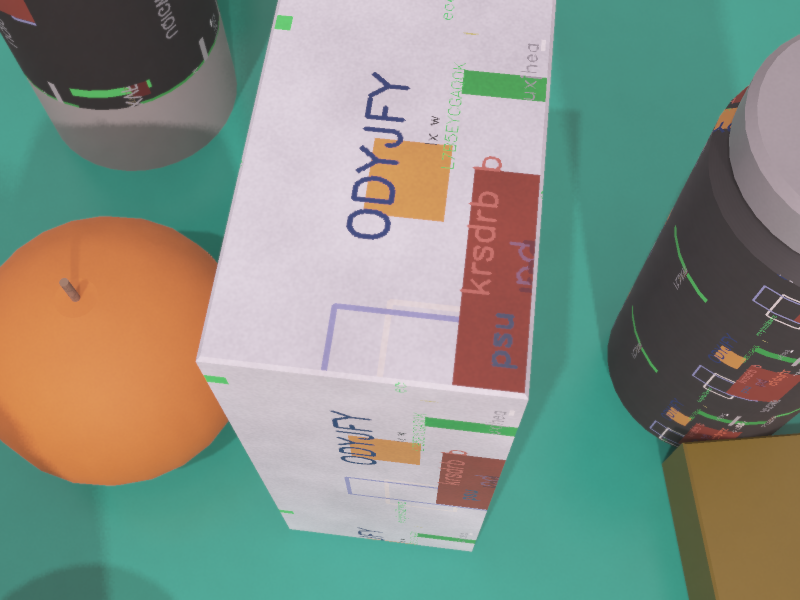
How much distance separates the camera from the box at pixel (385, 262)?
Its depth is about 17.8 centimetres.

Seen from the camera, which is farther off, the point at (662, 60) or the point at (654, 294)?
The more distant is the point at (662, 60).

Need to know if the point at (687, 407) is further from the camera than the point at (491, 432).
Yes.

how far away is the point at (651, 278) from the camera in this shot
It's roughly 27.1 centimetres from the lens.

